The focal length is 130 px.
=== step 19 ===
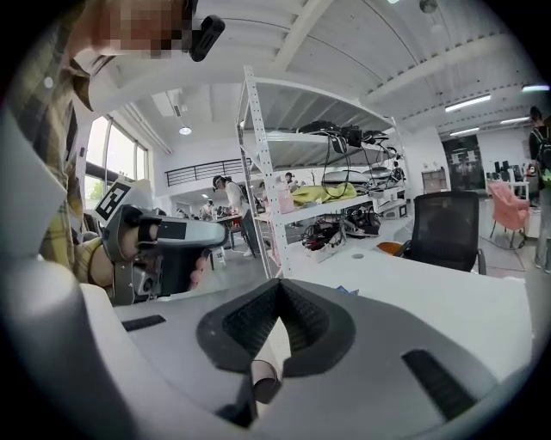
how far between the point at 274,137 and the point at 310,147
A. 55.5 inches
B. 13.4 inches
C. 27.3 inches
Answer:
B
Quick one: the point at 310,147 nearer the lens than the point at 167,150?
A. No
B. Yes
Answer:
B
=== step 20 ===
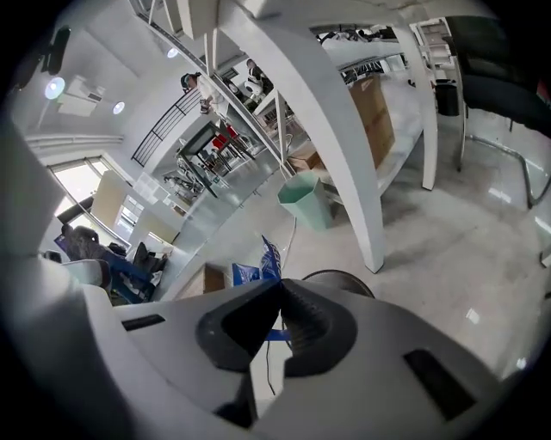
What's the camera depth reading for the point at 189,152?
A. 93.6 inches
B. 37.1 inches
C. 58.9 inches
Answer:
C
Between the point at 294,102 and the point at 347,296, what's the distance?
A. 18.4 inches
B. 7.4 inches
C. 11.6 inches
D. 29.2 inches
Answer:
B
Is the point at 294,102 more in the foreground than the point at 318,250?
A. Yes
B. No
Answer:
A
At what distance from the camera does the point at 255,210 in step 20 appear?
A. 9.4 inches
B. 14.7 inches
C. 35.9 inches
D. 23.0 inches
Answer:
C
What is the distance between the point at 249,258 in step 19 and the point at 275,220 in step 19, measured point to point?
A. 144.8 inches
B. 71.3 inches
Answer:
B
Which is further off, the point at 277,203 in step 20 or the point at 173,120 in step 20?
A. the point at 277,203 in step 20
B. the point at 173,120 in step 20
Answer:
B
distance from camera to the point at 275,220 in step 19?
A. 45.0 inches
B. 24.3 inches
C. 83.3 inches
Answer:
B
